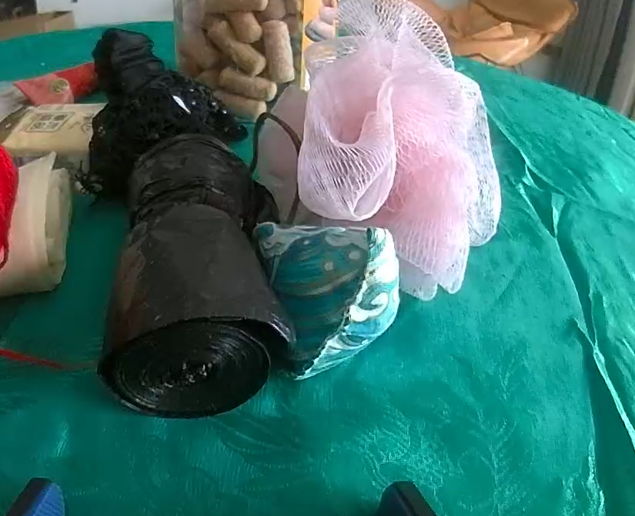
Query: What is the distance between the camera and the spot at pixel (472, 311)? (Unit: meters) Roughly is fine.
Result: 0.19 m.
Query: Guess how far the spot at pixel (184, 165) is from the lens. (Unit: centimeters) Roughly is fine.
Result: 17 cm.
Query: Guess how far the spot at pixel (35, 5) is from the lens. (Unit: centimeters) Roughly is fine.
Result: 254 cm.
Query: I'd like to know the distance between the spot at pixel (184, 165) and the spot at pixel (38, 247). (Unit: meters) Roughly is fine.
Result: 0.06 m.
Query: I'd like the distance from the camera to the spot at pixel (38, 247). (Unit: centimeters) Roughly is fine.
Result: 15 cm.
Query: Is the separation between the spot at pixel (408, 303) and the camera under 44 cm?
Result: Yes.
